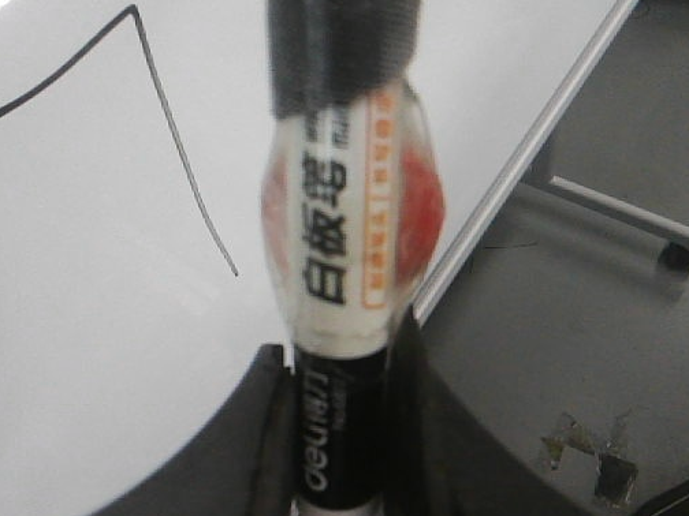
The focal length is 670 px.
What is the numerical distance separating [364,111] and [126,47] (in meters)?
0.268

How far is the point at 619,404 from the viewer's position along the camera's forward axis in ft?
3.484

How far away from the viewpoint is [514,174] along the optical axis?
481mm

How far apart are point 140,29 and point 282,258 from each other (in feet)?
0.866

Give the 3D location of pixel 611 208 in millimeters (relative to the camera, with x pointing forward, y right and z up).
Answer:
(1146, 455, 85)

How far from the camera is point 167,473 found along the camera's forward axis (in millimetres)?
80

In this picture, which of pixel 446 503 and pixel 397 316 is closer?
pixel 446 503

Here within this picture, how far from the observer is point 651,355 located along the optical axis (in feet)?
3.581

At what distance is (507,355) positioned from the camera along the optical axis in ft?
3.733

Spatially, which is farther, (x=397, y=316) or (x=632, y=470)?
(x=632, y=470)

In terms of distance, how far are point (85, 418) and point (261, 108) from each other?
0.180m

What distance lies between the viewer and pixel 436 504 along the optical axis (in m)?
0.076

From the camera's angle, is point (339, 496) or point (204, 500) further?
point (339, 496)

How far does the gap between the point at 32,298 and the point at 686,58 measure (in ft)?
4.677

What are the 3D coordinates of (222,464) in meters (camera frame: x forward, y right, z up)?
(0.081, -0.015, -0.025)

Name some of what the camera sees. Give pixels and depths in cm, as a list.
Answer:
- black-and-white marker [346, 220]: 9.2 cm
- metal bar [618, 213]: 114.3 cm

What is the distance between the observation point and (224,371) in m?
0.365

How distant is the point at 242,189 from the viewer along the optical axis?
35.9cm
